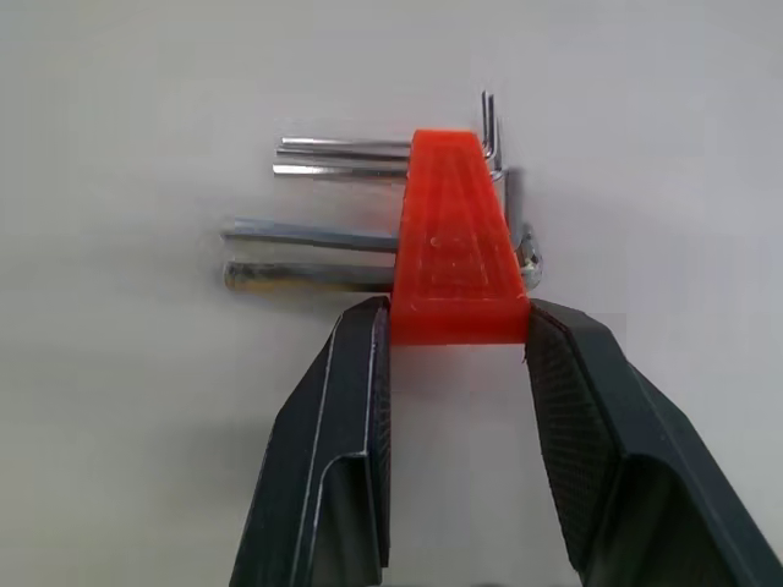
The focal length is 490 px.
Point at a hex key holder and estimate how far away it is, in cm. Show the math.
Location: (458, 237)
Edge pixels: (399, 237), (509, 237)
Apparent span = 509 - 399 = 110 px
Actual span: about 2.2 cm
Distance from the camera = focal length * actual span / apparent span = 490 * 2.2 / 110 = 9.8 cm
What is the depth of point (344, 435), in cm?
6.1
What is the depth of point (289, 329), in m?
0.10
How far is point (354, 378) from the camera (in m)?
0.07
